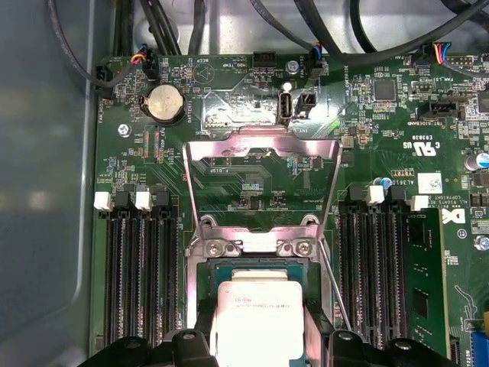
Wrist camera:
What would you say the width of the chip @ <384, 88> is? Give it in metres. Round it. My estimate is 0.01 m.
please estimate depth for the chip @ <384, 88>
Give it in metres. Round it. Approximately 0.17 m.
